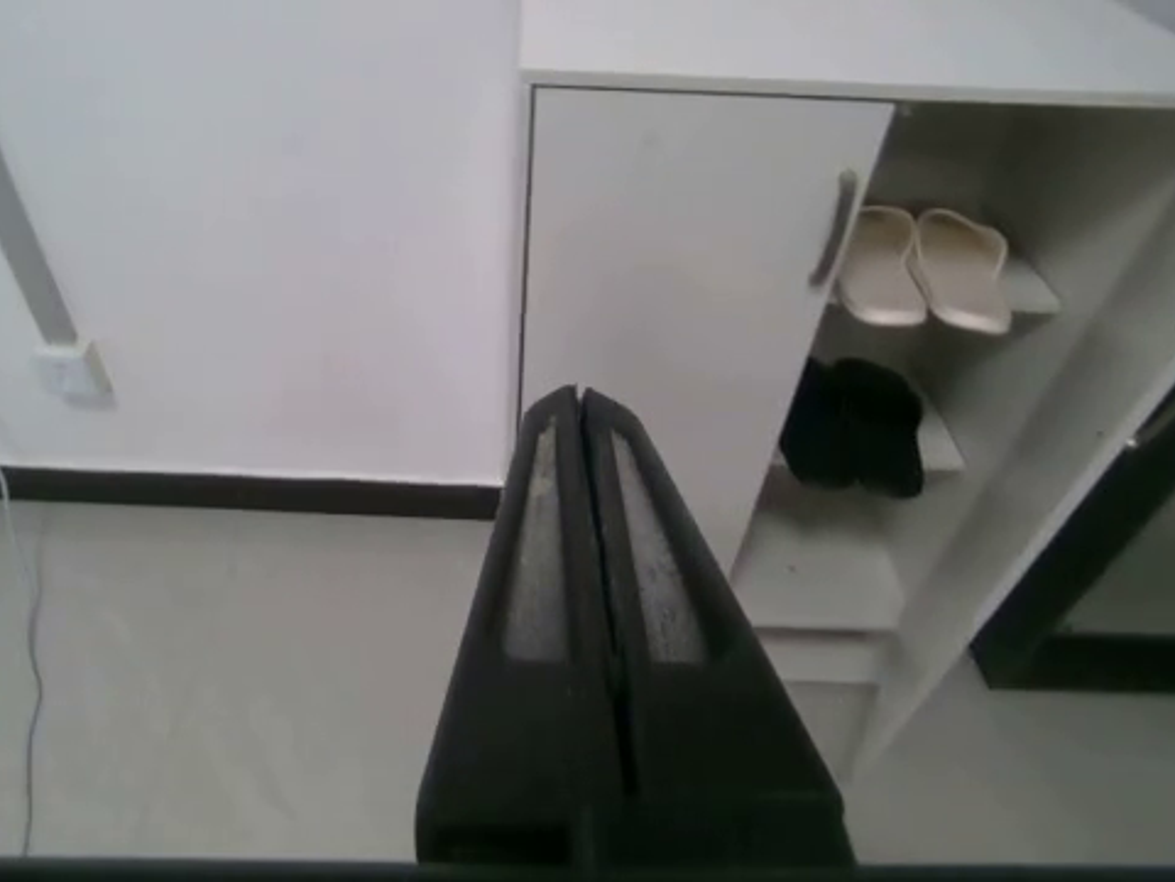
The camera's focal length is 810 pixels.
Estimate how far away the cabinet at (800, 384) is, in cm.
60.1
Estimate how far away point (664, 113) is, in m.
0.505
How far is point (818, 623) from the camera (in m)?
0.937
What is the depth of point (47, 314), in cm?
93.7
